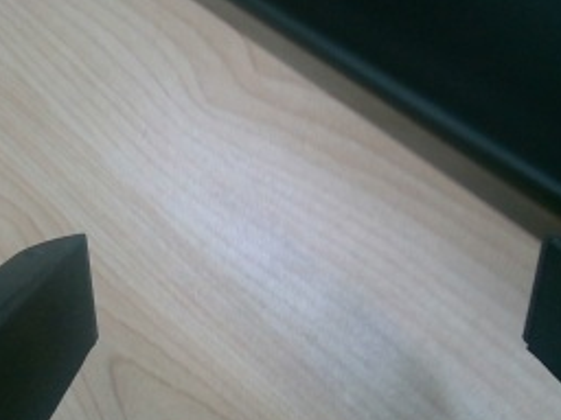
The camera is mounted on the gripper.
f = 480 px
Find the distance between the shelf at [507, 57] and the camera. Report lengths in millimetres. Answer in JSON.
=> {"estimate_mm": 149}
Estimate the distance from the camera to the spot at [516, 331]. Report lengths in millimetres. Answer in JSON.
=> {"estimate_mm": 120}
I need the actual distance from the shelf at [507, 57] to the spot at [9, 232], not the on-screen one. Report lengths in millimetres. Answer in JSON.
=> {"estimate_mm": 162}
